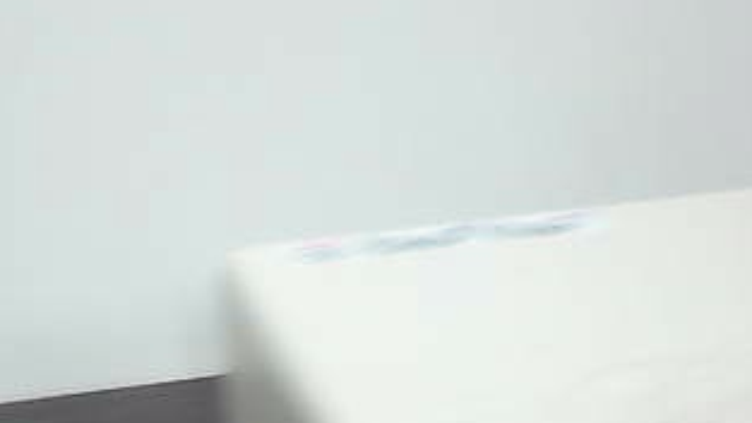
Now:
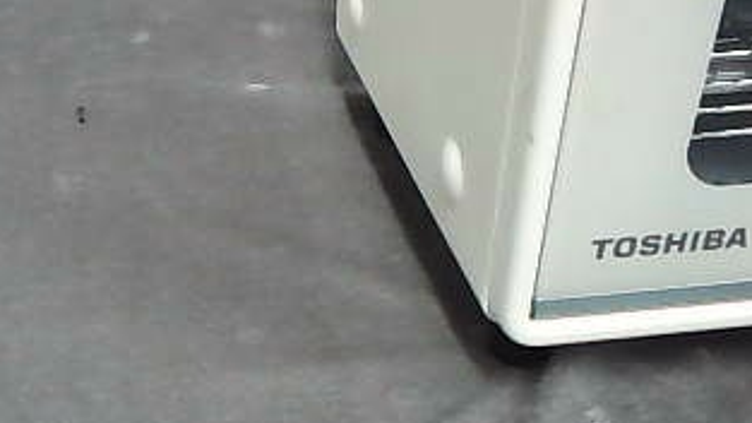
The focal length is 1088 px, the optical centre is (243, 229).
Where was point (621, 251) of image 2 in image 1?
out of view
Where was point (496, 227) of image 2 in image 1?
out of view
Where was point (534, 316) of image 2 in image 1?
out of view
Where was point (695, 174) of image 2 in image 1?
out of view
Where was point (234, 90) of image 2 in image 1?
out of view
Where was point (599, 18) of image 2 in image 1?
out of view
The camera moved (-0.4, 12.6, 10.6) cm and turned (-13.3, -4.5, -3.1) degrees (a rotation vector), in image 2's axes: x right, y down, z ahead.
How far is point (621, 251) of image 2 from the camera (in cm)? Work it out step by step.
In image 1: out of view, so can't triangulate
Estimated depth ~ 27.5 cm
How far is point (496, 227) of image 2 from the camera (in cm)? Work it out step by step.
In image 1: out of view, so can't triangulate
Estimated depth ~ 27.4 cm
